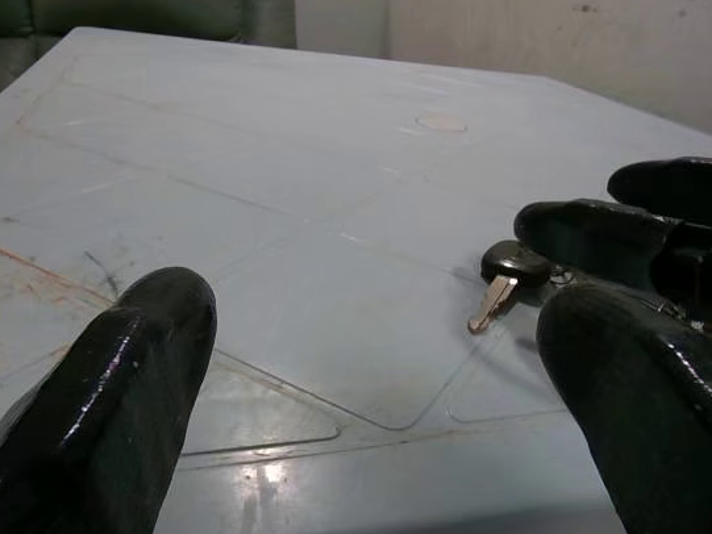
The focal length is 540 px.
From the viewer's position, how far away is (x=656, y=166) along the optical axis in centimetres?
20.0

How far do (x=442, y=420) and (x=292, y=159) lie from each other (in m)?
0.25

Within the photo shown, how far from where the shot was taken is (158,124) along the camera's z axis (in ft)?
1.35

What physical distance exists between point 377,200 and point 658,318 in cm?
26.2

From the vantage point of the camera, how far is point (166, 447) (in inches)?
3.09

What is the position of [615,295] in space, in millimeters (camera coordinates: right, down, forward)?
(43, 5, 90)

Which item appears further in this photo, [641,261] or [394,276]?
[394,276]

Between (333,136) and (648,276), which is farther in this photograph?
(333,136)

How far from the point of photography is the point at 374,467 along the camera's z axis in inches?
6.21

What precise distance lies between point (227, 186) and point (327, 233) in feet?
0.27

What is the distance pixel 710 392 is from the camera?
0.212 ft

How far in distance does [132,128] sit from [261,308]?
0.25 m

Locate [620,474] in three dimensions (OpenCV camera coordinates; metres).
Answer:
(0.039, 0.031, 0.080)

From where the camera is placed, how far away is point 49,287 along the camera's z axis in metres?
0.21

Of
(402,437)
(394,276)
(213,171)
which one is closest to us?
(402,437)

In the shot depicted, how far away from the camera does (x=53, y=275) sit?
218 millimetres

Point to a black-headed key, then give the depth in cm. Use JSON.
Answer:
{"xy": [507, 276], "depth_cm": 25.4}

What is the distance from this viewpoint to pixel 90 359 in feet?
0.22
